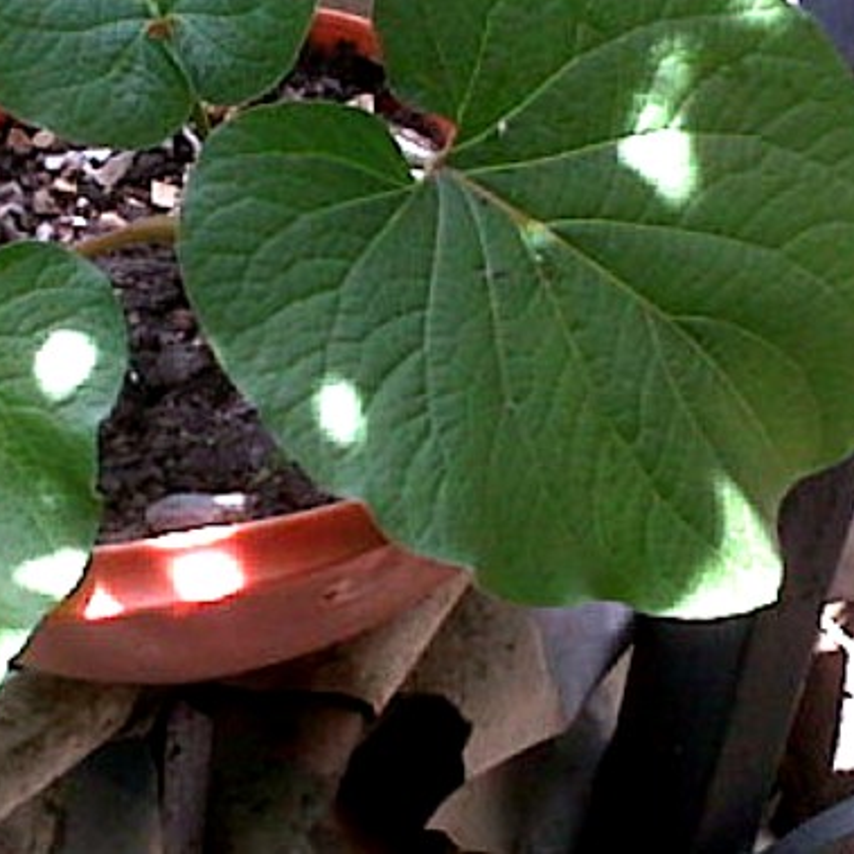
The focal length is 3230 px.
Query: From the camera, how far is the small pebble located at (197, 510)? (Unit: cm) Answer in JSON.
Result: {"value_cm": 95.0}
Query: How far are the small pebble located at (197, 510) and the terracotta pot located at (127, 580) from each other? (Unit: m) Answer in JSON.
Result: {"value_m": 0.041}
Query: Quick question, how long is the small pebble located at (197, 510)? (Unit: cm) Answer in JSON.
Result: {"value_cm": 3.0}
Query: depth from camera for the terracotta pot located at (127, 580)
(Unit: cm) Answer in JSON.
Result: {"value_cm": 91.8}
